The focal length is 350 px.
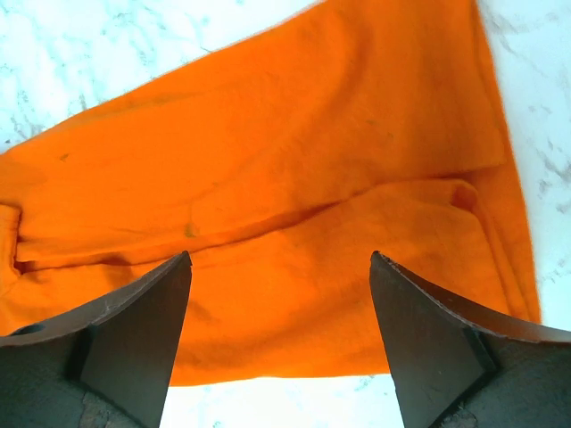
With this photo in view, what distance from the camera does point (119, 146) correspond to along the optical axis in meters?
0.26

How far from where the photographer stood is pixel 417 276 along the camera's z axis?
116mm

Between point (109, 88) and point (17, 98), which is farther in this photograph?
point (17, 98)

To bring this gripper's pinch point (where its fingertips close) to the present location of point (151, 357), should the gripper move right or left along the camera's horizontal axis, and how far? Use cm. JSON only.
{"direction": "left", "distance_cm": 3.8}

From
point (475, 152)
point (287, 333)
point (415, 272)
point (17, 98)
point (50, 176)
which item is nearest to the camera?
point (475, 152)

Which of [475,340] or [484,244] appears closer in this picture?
[475,340]

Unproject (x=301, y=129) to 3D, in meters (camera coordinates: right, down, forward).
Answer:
(0.010, -0.049, 0.203)

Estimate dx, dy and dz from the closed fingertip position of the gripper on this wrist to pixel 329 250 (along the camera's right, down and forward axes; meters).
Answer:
(0.028, 0.000, 0.053)

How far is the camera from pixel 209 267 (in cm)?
23.4

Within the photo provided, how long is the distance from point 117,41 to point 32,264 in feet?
0.67

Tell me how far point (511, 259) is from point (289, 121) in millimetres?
138

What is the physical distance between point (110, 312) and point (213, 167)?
15.6 cm

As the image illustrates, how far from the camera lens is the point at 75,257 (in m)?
0.28

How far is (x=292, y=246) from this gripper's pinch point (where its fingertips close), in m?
0.06

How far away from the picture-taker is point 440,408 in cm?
8.4

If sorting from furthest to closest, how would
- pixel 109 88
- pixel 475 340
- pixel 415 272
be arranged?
pixel 109 88 > pixel 415 272 > pixel 475 340

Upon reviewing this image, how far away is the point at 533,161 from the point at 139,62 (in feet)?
0.84

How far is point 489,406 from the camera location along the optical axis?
6.5cm

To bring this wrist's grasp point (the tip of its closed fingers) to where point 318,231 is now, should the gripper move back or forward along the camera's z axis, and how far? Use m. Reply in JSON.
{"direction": "forward", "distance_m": 0.054}

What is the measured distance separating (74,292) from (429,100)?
11.69 inches

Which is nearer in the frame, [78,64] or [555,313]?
[555,313]

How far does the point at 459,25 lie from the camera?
0.533 feet

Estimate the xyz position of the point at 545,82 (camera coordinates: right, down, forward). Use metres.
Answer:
(0.122, -0.062, 0.161)

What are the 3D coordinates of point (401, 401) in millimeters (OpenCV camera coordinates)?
(38, 60, 111)

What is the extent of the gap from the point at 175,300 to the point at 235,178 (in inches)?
4.35

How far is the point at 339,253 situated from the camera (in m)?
0.20

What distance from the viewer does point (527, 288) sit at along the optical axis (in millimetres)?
168
